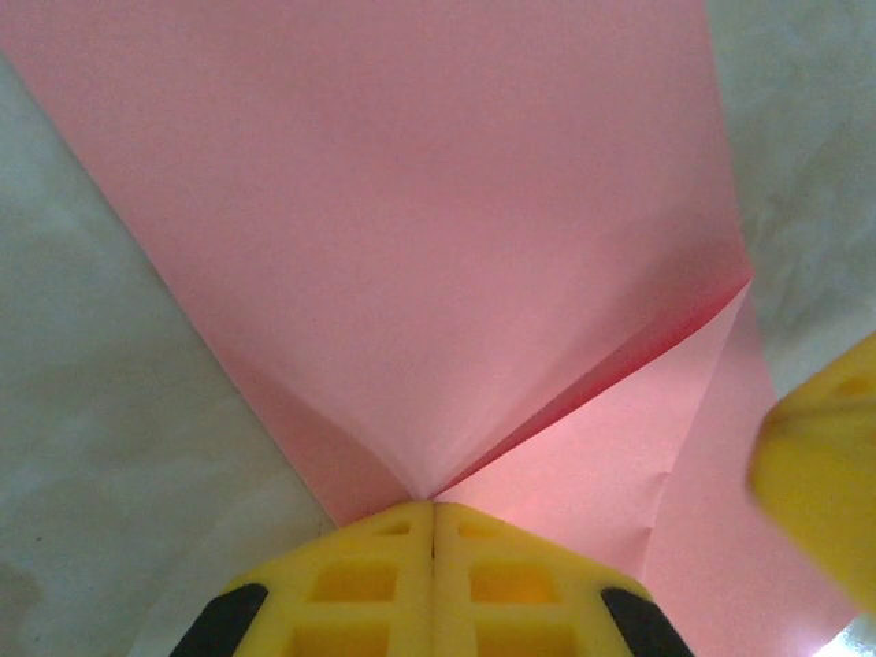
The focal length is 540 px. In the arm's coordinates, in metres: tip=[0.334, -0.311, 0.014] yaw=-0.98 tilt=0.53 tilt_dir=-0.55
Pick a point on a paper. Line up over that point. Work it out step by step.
Paper: pixel (411, 233)
Spot straight below the gripper: (432, 528)
Error right in the picture ≈ -0.004 m
Error up in the picture ≈ 0.051 m
Picture right, in the arm's axes = (cos(yaw), sin(yaw)) = (cos(-0.98), sin(-0.98)) = (0.557, -0.830)
Picture up, in the arm's axes = (-sin(yaw), cos(yaw)) = (0.830, 0.557)
Move = error right * picture right + error up * picture up = -0.004 * (0.557, -0.830) + 0.051 * (0.830, 0.557) = (0.040, 0.032) m
Target = tip + move = (0.334, -0.311) + (0.040, 0.032) = (0.374, -0.279) m
Distance to move = sqrt(0.040^2 + 0.032^2) = 0.051 m
Lined up before the move (within 0.02 m)? 0.051 >= 0.02, so no
